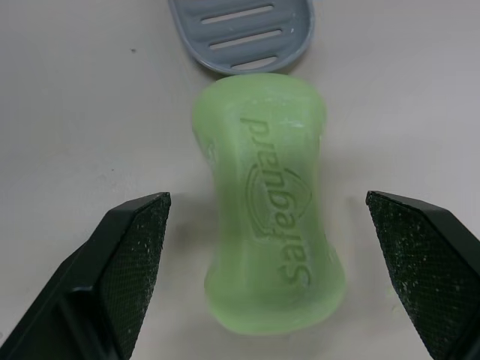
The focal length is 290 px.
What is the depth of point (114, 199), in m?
0.111
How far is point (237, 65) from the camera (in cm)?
12.6
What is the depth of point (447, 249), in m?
0.063
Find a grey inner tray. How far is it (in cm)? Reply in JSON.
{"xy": [234, 37], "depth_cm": 12.6}
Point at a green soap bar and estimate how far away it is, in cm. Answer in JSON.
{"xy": [275, 277], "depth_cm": 8.8}
